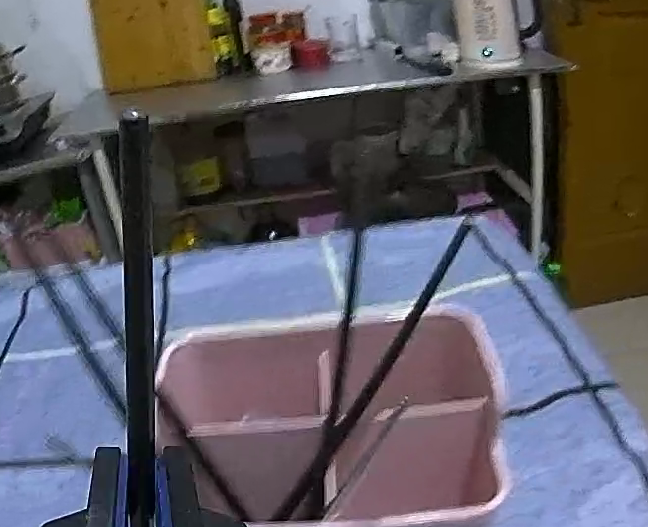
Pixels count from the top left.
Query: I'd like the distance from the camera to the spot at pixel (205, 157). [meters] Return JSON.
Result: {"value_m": 1.585}
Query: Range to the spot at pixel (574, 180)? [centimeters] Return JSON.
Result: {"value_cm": 149.6}
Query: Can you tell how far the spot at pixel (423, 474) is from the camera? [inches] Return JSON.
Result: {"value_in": 10.7}
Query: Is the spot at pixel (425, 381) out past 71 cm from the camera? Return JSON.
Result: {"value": false}
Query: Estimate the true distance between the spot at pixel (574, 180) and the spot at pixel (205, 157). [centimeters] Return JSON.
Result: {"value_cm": 97.8}
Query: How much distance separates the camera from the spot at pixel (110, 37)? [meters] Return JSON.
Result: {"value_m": 1.499}
